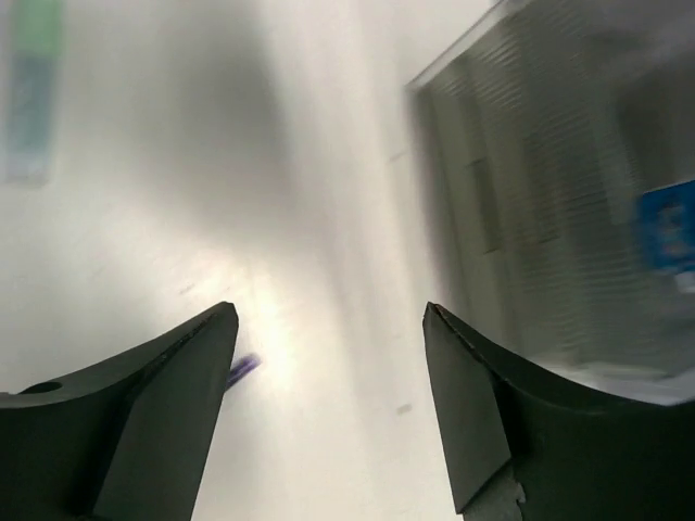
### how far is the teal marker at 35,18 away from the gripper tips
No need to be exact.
around 11 in

